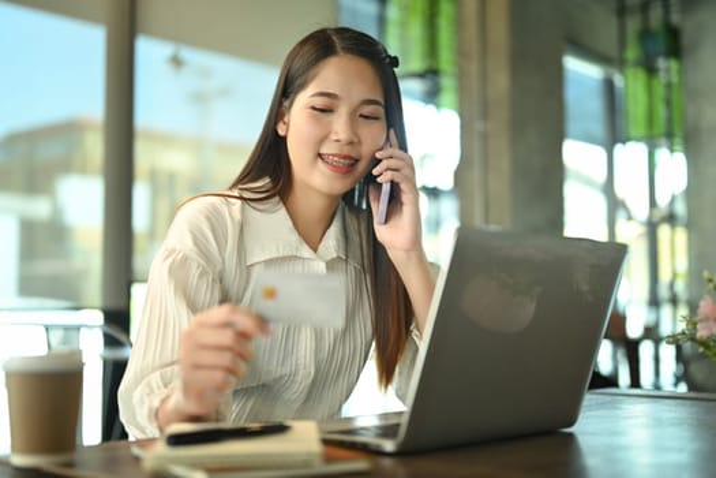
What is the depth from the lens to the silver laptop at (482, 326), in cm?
125.0
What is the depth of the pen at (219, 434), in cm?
107.4
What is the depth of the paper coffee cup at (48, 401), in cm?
116.3
